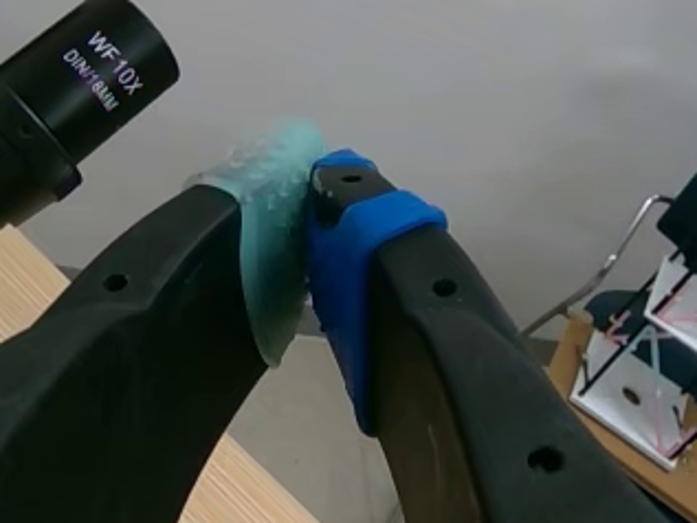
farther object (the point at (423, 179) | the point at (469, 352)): The point at (423, 179)
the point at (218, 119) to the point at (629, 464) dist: 754 millimetres
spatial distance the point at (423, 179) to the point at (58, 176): 1245 millimetres
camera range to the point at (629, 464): 1085 millimetres
